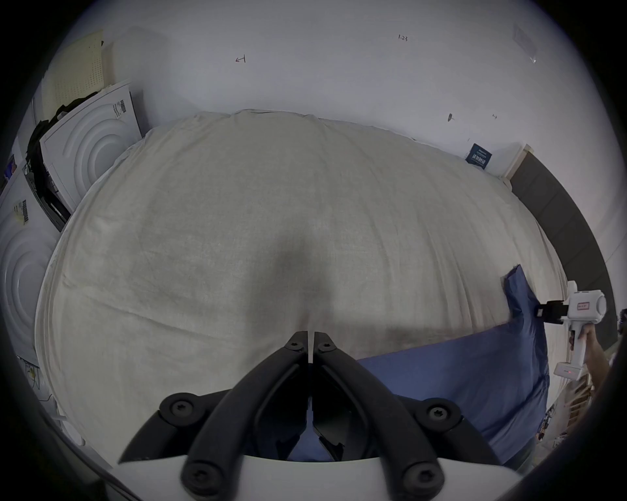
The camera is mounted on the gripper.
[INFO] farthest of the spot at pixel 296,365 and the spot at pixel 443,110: spot at pixel 443,110
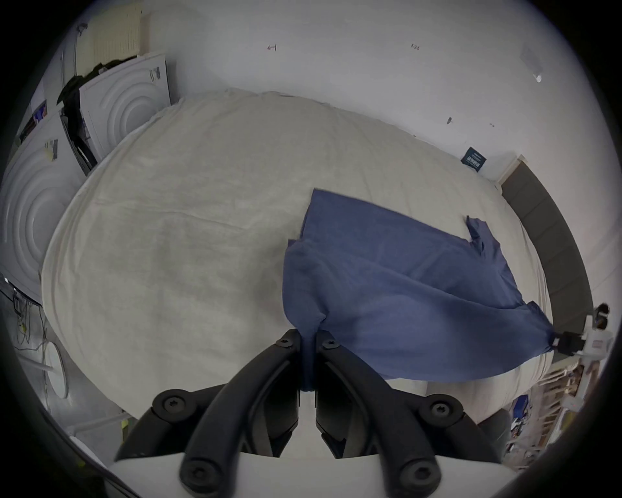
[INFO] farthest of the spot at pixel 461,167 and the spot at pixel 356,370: spot at pixel 461,167
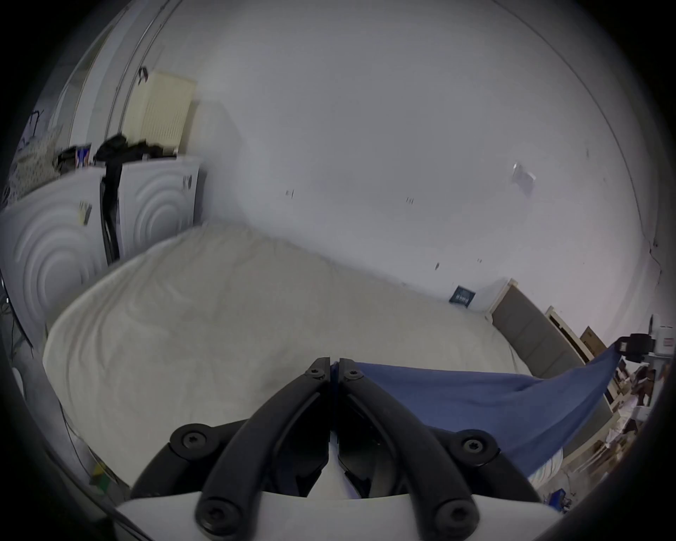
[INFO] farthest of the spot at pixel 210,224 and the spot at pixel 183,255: spot at pixel 210,224
